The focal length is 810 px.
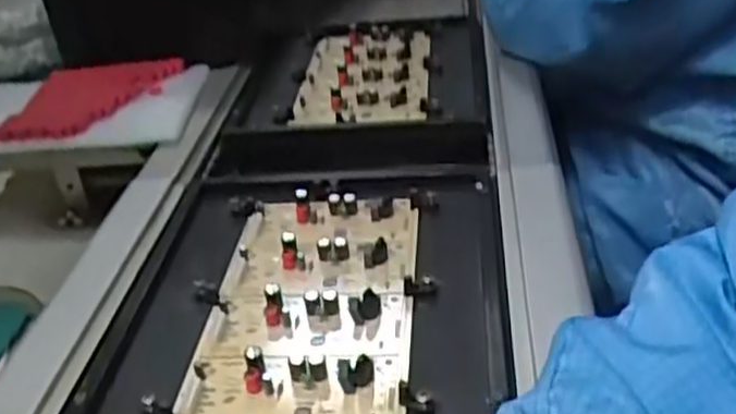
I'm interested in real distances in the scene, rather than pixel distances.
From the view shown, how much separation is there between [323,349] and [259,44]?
54.8cm

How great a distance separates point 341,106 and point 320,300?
10.56 inches

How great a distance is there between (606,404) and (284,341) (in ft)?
0.744

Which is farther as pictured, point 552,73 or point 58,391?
point 552,73

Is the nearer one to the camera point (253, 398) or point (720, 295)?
point (720, 295)

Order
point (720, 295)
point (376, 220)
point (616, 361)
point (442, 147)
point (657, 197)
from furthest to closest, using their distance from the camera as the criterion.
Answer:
point (657, 197)
point (442, 147)
point (376, 220)
point (720, 295)
point (616, 361)

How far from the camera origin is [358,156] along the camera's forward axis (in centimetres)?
72.3

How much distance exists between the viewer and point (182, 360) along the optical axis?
46.0 centimetres

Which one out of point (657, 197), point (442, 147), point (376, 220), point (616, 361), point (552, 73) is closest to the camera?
point (616, 361)

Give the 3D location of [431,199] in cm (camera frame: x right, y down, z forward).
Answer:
(4.5, -0.5, 57.4)

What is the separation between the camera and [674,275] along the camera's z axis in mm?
359

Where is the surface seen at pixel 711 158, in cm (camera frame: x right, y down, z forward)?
(36.5, -5.1, 84.8)

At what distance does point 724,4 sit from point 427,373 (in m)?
0.573

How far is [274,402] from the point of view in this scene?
0.423 meters

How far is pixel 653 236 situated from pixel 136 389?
2.066 ft

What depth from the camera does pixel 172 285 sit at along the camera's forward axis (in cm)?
50.9

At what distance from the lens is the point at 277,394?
437 millimetres

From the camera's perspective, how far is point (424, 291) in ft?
1.616

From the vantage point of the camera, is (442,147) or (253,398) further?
(442,147)

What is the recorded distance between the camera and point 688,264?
36.4cm

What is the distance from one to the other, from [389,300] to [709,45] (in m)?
0.523

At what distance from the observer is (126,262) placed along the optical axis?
56.8 centimetres

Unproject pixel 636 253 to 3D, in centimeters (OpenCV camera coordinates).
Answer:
(29.5, 5.1, 87.8)
